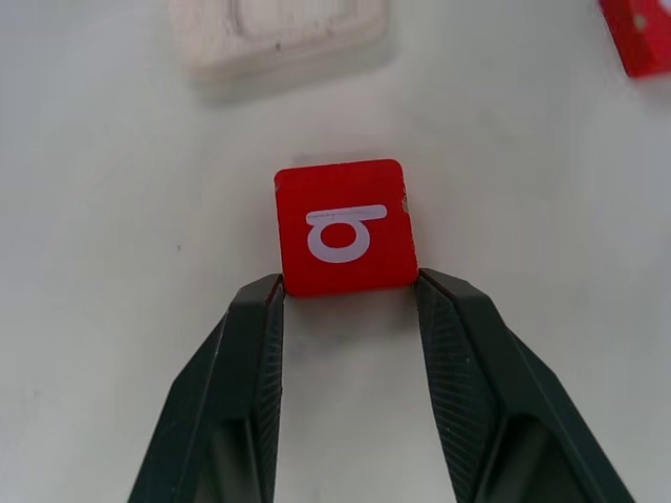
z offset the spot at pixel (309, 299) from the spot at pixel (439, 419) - 26 mm
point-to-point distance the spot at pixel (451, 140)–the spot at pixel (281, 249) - 55 mm
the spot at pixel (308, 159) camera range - 109 mm
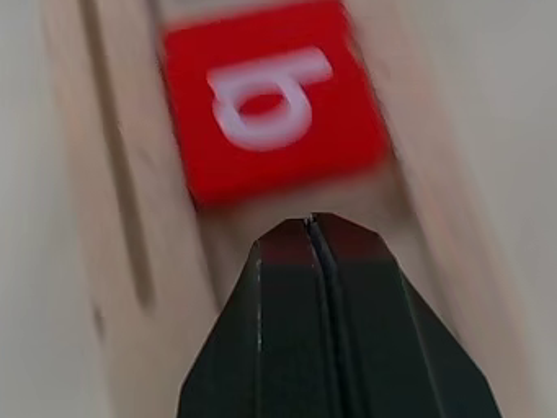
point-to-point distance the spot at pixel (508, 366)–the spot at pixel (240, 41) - 63 mm
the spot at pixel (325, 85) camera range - 100 mm
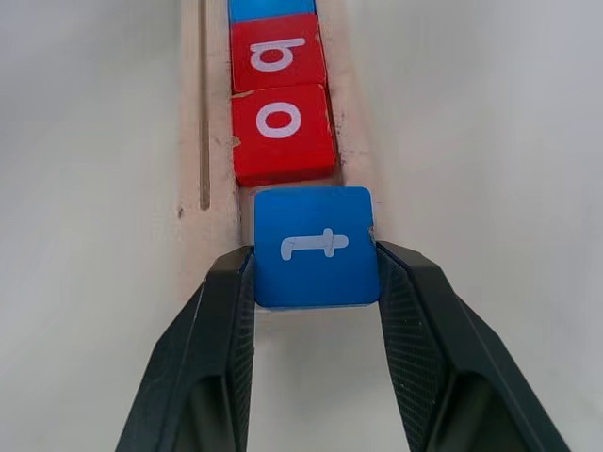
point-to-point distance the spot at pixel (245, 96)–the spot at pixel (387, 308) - 78 mm
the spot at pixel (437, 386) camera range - 60 mm
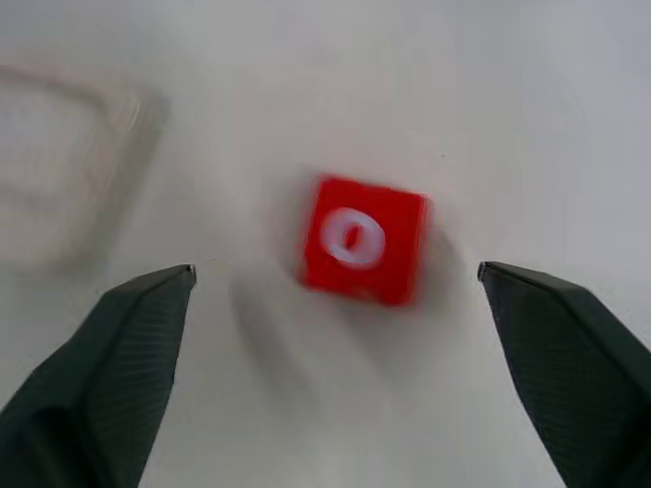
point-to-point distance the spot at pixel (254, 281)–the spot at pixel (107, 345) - 60 mm
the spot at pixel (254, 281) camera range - 120 mm
